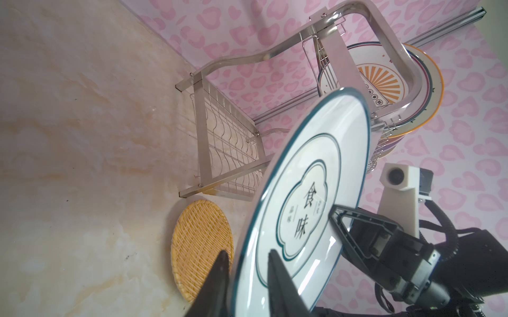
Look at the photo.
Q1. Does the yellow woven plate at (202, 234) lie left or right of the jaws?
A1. My answer: left.

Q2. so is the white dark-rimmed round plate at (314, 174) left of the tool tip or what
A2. no

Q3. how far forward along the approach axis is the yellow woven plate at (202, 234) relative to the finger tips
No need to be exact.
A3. 19 centimeters more.

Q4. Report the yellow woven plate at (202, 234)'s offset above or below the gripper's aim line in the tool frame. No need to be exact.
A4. Move the gripper 21 centimeters down.

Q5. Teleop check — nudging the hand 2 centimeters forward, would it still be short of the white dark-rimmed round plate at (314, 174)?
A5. yes

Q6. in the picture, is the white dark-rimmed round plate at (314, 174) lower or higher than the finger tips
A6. The white dark-rimmed round plate at (314, 174) is higher in the picture.

